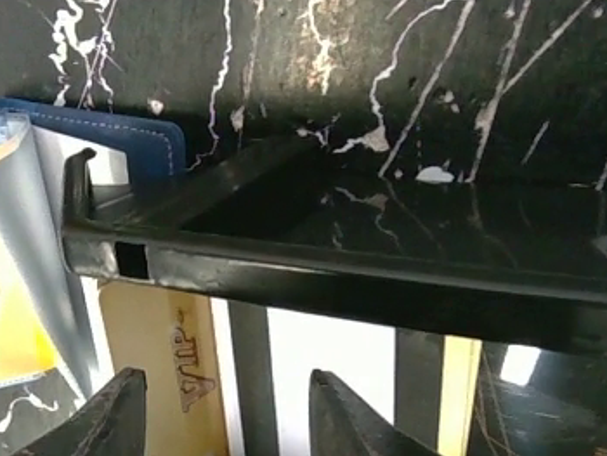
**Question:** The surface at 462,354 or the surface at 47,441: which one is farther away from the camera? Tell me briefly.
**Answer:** The surface at 462,354, by depth.

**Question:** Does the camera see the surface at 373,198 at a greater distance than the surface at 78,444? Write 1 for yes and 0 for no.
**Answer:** 1

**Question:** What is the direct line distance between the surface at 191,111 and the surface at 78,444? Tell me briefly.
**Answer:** Straight line: 12.0 centimetres.

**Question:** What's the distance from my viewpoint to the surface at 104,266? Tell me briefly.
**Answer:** About 12.3 centimetres from the camera.

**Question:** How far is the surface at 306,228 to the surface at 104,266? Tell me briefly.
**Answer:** About 4.0 centimetres.

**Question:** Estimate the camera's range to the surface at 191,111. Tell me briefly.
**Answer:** Looks like 19.6 centimetres.

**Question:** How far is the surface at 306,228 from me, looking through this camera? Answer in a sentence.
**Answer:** I'd say 13.7 centimetres.

